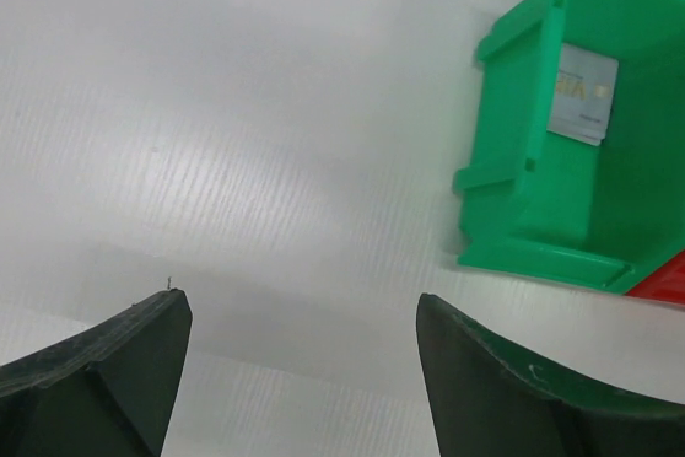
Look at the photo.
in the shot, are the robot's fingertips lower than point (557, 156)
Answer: Yes.
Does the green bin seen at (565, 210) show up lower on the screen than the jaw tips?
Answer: No.
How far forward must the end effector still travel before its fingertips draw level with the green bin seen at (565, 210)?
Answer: 0.154 meters.
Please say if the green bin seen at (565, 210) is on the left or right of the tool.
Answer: Right.
